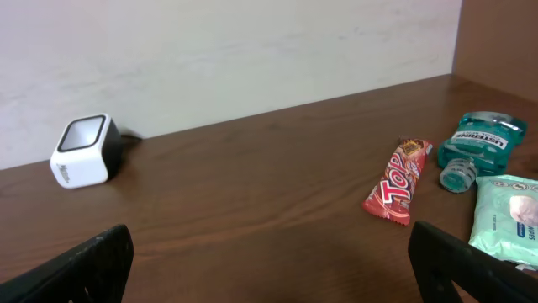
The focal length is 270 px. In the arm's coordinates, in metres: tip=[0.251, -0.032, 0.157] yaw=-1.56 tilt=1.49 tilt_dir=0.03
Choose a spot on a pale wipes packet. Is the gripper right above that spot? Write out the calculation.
Pale wipes packet: at (508, 214)
Going straight down, the gripper lands: below the picture
Gap right in the picture ~ 0.201 m
Gap up in the picture ~ 0.124 m
Picture right, in the arm's axes = (cos(yaw), sin(yaw)) = (cos(-1.56), sin(-1.56)) = (0.011, -1.000)
Picture up, in the arm's axes = (-sin(yaw), cos(yaw)) = (1.000, 0.011)
Move = gap right * picture right + gap up * picture up = 0.201 * (0.011, -1.000) + 0.124 * (1.000, 0.011) = (0.126, -0.200) m
New position = tip + move = (0.251, -0.032) + (0.126, -0.200) = (0.377, -0.232) m
Length of the move = sqrt(0.126**2 + (-0.200)**2) = 0.236 m
Lined up (within 0.02 m)? 0.236 >= 0.02, so no
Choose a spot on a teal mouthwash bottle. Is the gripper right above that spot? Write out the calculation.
Teal mouthwash bottle: at (475, 138)
Going straight down, the gripper lands: below the picture
Gap right in the picture ~ 0.243 m
Gap up in the picture ~ 0.240 m
Picture right, in the arm's axes = (cos(yaw), sin(yaw)) = (cos(-1.56), sin(-1.56)) = (0.011, -1.000)
Picture up, in the arm's axes = (-sin(yaw), cos(yaw)) = (1.000, 0.011)
Move = gap right * picture right + gap up * picture up = 0.243 * (0.011, -1.000) + 0.240 * (1.000, 0.011) = (0.243, -0.240) m
New position = tip + move = (0.251, -0.032) + (0.243, -0.240) = (0.494, -0.272) m
Length of the move = sqrt(0.243**2 + (-0.240)**2) = 0.342 m
Lined up (within 0.02 m)? 0.342 >= 0.02, so no
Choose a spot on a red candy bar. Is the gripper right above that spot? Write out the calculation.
Red candy bar: at (399, 178)
Going straight down, the gripper lands: below the picture
Gap right in the picture ~ 0.135 m
Gap up in the picture ~ 0.203 m
Picture right, in the arm's axes = (cos(yaw), sin(yaw)) = (cos(-1.56), sin(-1.56)) = (0.011, -1.000)
Picture up, in the arm's axes = (-sin(yaw), cos(yaw)) = (1.000, 0.011)
Move = gap right * picture right + gap up * picture up = 0.135 * (0.011, -1.000) + 0.203 * (1.000, 0.011) = (0.204, -0.133) m
New position = tip + move = (0.251, -0.032) + (0.204, -0.133) = (0.455, -0.165) m
Length of the move = sqrt(0.204**2 + (-0.133)**2) = 0.244 m
Lined up (within 0.02 m)? 0.244 >= 0.02, so no
